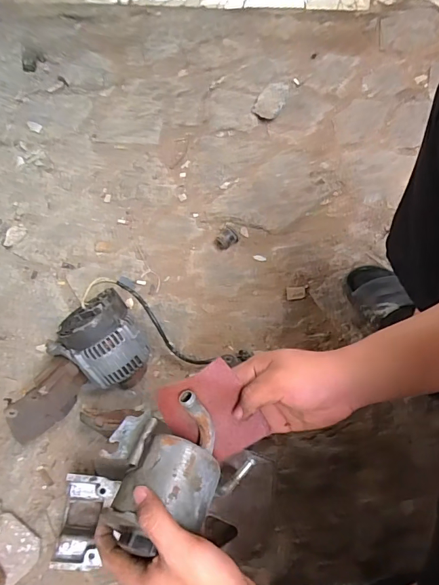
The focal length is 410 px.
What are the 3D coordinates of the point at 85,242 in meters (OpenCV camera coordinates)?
(-0.317, -0.116, 0.964)

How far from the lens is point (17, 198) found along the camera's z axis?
40.06 inches

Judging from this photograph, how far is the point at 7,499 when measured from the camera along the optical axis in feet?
2.305

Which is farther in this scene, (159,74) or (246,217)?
(159,74)

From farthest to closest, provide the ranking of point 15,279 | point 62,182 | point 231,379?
point 62,182
point 15,279
point 231,379

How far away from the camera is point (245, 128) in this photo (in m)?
1.071

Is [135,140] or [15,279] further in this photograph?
[135,140]

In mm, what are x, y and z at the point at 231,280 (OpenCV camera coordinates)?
(27, -25, 898)

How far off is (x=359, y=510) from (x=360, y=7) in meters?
1.315

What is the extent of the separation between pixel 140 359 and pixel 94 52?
38.76 inches

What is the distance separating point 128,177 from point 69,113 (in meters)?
0.283

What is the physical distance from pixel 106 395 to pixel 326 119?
85.2 centimetres

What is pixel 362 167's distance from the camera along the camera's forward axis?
3.152ft

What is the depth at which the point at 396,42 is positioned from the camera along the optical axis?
110.7 centimetres

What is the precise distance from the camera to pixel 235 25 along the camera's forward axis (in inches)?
49.42

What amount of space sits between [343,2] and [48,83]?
882mm

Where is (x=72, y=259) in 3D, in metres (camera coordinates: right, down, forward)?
(-0.337, -0.072, 0.939)

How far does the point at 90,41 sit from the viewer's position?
1.256 metres

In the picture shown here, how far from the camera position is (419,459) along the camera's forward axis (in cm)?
69.0

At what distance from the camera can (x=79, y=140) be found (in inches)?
43.24

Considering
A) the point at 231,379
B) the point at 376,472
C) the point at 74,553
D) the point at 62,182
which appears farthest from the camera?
the point at 62,182

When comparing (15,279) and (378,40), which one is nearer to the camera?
(15,279)

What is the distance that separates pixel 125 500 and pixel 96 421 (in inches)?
13.96
